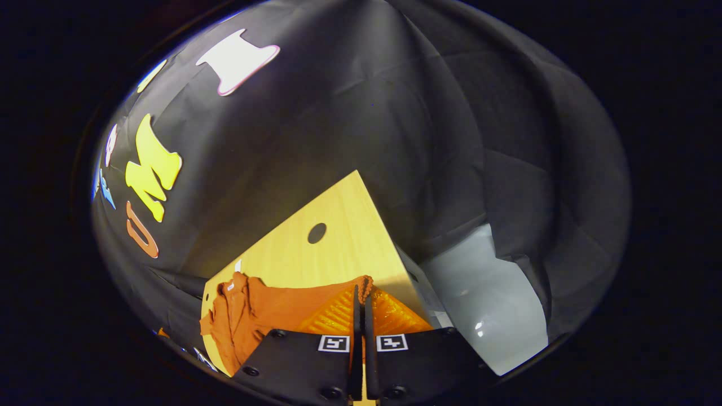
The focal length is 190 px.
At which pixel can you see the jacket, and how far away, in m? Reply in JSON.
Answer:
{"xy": [242, 321], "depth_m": 0.283}

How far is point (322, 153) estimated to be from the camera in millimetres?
430

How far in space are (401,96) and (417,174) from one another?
0.273 m

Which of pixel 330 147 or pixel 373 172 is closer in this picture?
pixel 330 147

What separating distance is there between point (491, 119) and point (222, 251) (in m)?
1.049

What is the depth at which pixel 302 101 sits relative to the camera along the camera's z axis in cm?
32.9

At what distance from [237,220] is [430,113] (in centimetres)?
67.8

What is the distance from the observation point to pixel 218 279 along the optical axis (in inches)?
22.70

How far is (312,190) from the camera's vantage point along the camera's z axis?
1.614ft

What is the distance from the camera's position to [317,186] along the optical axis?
0.489m

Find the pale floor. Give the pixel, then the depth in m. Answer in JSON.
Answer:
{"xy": [485, 304], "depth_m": 0.602}

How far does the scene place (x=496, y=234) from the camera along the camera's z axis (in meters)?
0.654

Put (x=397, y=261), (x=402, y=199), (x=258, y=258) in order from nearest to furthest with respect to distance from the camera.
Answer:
1. (x=397, y=261)
2. (x=258, y=258)
3. (x=402, y=199)

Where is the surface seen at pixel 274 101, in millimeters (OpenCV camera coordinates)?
(-196, -271, 307)

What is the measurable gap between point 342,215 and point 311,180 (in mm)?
165

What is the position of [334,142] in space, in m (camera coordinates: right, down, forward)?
(-0.069, -0.182, 0.421)

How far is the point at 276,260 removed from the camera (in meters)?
0.410

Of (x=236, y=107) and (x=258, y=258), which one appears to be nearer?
(x=236, y=107)

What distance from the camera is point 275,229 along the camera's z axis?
528 mm
